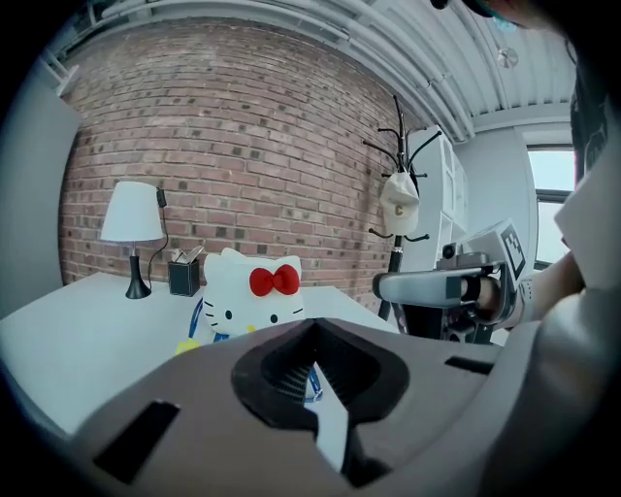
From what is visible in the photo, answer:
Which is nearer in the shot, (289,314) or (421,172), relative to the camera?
(289,314)

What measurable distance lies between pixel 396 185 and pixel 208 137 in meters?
0.810

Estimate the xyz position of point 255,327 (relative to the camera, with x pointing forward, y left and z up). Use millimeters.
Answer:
(294, 127, -180)

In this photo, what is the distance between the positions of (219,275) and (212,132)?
24.81 inches

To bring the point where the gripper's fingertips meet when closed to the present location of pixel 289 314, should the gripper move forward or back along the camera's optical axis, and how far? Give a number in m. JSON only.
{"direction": "forward", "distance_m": 0.197}

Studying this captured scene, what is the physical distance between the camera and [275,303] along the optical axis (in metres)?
0.301

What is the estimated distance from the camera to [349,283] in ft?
2.897

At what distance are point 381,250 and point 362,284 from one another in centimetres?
27.5

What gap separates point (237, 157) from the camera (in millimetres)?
532

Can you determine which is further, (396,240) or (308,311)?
(396,240)

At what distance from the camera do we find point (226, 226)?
0.561m

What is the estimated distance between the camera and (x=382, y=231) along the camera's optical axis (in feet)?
3.112

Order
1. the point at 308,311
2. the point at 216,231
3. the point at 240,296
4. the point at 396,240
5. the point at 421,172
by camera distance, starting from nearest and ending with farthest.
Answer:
the point at 240,296 < the point at 308,311 < the point at 216,231 < the point at 396,240 < the point at 421,172

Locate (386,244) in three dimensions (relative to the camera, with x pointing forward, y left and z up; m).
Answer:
(0.985, -0.533, 0.025)

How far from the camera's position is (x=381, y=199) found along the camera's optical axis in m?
0.590

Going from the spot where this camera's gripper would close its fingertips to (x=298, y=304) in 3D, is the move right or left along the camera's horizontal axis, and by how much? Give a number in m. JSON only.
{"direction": "left", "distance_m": 0.039}

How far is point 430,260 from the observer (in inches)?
31.09

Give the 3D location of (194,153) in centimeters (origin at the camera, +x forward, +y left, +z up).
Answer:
(45.2, 49.2, 39.3)

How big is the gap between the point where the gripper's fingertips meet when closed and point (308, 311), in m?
0.425

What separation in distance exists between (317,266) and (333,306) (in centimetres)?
25.9

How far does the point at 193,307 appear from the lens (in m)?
0.378

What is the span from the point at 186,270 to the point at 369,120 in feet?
4.332

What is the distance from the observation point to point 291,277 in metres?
0.294

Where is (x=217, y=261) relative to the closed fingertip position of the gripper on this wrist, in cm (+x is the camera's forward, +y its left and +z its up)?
(17.4, 21.2, 2.3)

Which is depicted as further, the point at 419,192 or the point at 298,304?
the point at 419,192

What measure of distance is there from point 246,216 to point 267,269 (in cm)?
39.0

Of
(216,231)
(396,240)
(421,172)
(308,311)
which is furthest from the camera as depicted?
(421,172)
